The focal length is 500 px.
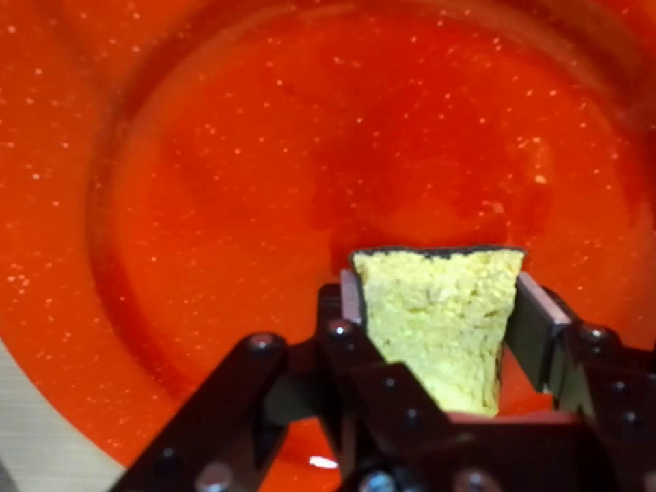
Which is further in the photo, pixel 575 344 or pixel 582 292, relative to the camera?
pixel 582 292

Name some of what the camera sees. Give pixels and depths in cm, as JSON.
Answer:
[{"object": "sponge", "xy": [439, 334], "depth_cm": 15.2}]

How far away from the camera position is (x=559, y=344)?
0.422ft

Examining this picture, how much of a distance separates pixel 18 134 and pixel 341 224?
3.94 inches

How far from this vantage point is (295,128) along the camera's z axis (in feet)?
0.49

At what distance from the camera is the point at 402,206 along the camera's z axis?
159 millimetres

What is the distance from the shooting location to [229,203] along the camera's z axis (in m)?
0.16

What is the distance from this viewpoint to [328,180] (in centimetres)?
15.6

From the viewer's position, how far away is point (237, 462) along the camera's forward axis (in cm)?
9.3

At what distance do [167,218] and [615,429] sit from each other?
0.454 feet

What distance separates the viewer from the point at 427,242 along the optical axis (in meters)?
0.16

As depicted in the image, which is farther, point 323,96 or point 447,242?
point 447,242

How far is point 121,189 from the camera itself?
0.540 feet

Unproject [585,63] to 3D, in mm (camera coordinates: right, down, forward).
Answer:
(69, -49, 134)

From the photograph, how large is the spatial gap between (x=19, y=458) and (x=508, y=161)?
0.27 m

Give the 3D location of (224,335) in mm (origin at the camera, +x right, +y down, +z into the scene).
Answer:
(-39, 34, 189)

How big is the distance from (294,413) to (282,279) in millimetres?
64

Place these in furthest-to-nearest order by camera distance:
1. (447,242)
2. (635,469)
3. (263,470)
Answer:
(447,242) > (263,470) > (635,469)
